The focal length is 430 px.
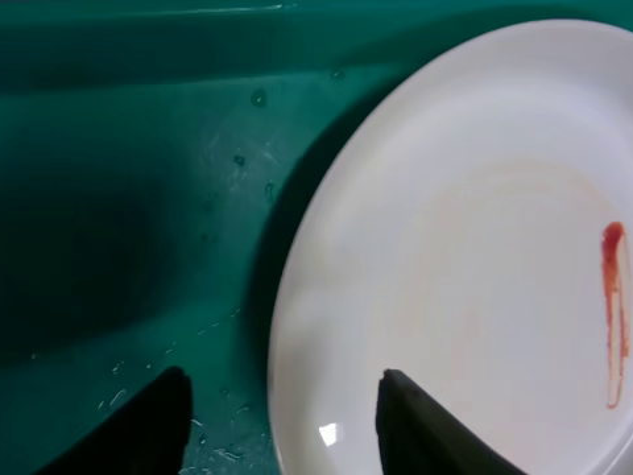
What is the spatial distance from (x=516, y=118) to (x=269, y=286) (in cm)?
9.8

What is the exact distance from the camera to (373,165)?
0.428 feet

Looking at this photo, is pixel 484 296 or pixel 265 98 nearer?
pixel 265 98

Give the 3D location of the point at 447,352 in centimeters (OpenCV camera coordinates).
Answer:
(4.5, 3.9, 15.0)

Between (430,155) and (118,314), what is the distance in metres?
0.104

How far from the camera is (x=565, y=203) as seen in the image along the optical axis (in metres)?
0.161

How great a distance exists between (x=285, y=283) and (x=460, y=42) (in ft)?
0.302

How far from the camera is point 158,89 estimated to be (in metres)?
0.111

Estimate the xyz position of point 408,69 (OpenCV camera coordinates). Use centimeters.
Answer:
(2.8, -5.2, 13.4)

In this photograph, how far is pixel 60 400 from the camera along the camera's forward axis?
110 millimetres

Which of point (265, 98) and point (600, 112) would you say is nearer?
point (265, 98)

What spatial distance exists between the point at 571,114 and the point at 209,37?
12.4 cm

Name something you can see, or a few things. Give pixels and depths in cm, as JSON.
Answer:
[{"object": "tray", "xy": [60, 198], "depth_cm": 10.5}, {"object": "plate", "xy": [493, 238], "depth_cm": 15.1}]

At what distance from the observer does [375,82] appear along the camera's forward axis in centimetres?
13.2

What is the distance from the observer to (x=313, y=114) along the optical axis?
0.126 meters

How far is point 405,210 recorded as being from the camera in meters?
0.137

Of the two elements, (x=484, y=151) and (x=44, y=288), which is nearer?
(x=44, y=288)

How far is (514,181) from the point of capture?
0.496 ft
